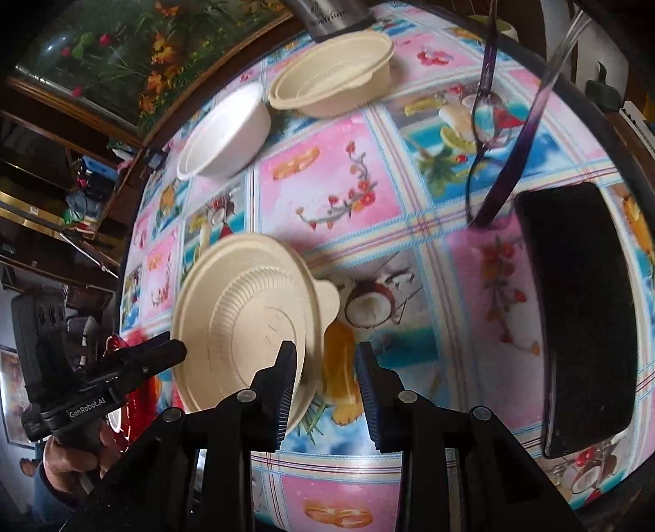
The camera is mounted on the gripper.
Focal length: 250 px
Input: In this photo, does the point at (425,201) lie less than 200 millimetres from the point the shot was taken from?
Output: yes
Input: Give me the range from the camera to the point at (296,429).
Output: 161 millimetres
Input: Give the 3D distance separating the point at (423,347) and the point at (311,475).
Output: 122 millimetres
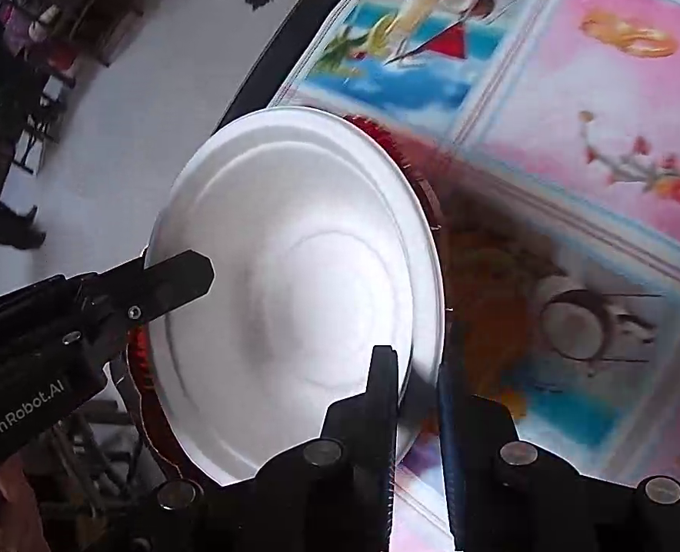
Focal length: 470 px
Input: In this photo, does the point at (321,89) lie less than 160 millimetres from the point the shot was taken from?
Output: no
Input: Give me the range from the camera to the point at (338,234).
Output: 186 millimetres
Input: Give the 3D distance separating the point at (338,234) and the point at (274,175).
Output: 35 millimetres
